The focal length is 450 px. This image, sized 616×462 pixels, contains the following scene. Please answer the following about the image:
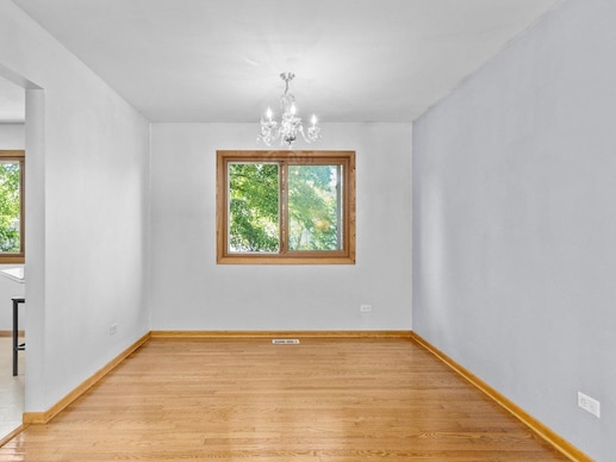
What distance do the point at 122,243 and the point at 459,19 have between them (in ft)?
11.7

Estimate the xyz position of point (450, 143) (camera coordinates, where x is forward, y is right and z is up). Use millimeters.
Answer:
(4444, 1381, 847)

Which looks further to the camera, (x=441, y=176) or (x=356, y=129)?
(x=356, y=129)

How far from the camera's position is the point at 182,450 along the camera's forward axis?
260cm

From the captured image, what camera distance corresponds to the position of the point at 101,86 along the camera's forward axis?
158 inches

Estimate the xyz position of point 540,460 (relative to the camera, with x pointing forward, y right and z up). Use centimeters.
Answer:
(253, 129, -127)

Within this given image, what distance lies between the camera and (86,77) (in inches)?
145

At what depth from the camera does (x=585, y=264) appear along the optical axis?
246 cm

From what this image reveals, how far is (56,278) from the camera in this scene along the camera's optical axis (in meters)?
3.15

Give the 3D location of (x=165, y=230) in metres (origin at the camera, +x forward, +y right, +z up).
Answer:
(5.54, -1.76, 0.01)

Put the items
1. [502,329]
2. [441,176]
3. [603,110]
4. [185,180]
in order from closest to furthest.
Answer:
1. [603,110]
2. [502,329]
3. [441,176]
4. [185,180]

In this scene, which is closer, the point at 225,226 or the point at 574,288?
the point at 574,288

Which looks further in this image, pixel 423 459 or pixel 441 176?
pixel 441 176

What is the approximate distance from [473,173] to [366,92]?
4.24 ft

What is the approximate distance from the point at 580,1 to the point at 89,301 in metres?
3.98

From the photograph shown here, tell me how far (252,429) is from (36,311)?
5.36 feet

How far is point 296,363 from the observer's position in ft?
14.5

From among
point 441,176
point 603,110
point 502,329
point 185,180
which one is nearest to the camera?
point 603,110

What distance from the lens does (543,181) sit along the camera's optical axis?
2.87 metres

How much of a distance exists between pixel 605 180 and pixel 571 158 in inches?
12.6

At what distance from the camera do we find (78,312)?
3.51m

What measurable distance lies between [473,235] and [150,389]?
9.77 feet

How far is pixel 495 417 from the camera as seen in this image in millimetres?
3132
